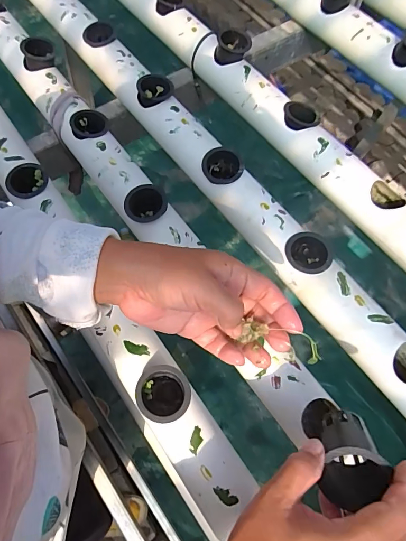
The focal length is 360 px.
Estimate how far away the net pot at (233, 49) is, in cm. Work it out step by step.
Endpoints: (216, 47), (251, 47)
Actual size ≈ 5.2 cm
Size in the image = 251 − 216 = 35 px
Depth = focal length × actual size / size in the image = 360 × 5.2 / 35 = 53.5 cm
